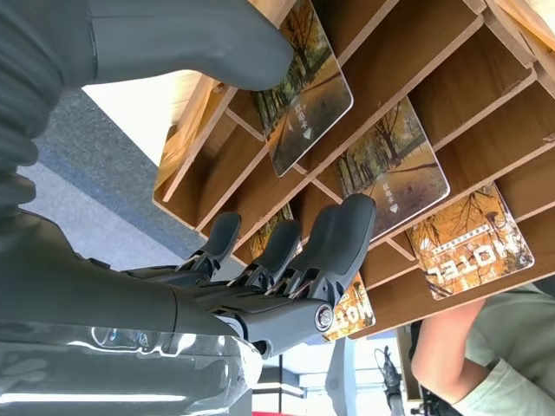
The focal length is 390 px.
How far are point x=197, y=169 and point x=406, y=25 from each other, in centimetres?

~16.0 cm

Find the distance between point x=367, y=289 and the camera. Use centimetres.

Point x=367, y=289 sits about 23.4 cm away.

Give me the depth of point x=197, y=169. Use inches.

About 10.3 in.

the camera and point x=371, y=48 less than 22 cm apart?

Yes

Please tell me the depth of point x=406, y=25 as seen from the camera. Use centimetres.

About 14.6 cm.

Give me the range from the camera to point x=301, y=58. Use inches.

That's 6.3 in.

